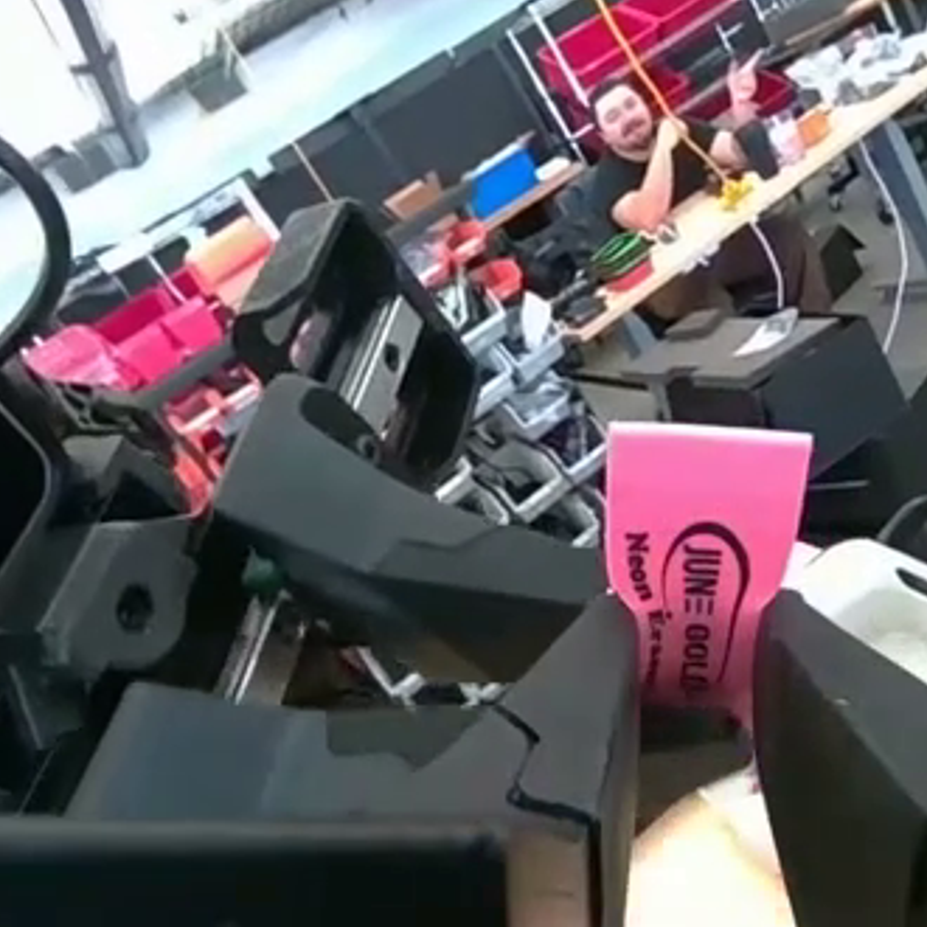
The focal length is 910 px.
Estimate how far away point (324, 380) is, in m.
0.175
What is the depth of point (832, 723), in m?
0.075
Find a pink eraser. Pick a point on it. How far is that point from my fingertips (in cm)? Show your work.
Where the fingertips would meet: at (686, 627), depth ≈ 10.9 cm
Pink eraser: at (703, 481), depth ≈ 9.3 cm
Forward = object depth − fingertip depth = 9.3 − 10.9 = -1.6 cm
Right of the fingertips ≈ 0.0 cm
Down from the fingertips ≈ -1.8 cm
Total distance = √(forward² + right² + down²) = √((-1.6)² + 0.0² + (-1.8)²) = 2.4 cm
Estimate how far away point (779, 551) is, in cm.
9.5
